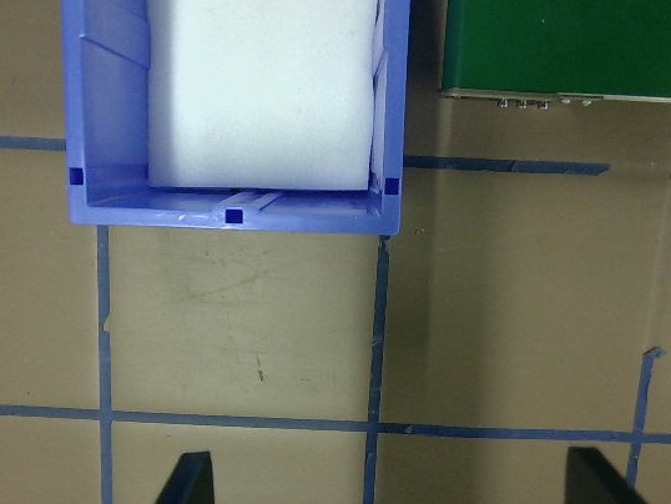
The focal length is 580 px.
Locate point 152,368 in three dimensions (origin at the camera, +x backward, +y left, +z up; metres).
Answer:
(-0.515, 0.163, -0.104)

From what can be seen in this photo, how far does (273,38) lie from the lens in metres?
0.43

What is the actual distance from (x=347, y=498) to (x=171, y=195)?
0.32m

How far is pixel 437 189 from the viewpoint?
0.48 meters

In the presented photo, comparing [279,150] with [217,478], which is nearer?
[279,150]

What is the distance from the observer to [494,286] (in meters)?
0.49

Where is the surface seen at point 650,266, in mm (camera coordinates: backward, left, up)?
(-487, -268, -12)

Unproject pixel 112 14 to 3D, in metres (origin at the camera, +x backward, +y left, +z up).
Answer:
(-0.376, 0.144, 0.154)

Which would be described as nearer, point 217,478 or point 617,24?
point 617,24

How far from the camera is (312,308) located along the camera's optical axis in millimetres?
502

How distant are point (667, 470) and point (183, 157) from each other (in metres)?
0.50

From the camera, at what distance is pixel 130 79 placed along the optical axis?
1.334ft

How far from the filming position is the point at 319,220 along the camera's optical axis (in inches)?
13.99

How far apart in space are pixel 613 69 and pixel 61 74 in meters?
0.42

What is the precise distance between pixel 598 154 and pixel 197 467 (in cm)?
44.1

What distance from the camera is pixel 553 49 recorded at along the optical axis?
39.1 centimetres

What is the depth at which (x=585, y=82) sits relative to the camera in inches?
15.54

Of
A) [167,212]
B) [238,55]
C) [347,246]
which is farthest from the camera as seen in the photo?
[347,246]

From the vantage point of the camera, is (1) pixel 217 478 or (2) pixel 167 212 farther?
(1) pixel 217 478

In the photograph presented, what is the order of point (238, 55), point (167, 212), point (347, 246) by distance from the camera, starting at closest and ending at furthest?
point (167, 212) < point (238, 55) < point (347, 246)

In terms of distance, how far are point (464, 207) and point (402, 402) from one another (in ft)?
0.59

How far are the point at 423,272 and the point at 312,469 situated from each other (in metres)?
0.21

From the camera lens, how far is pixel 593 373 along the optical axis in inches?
19.87
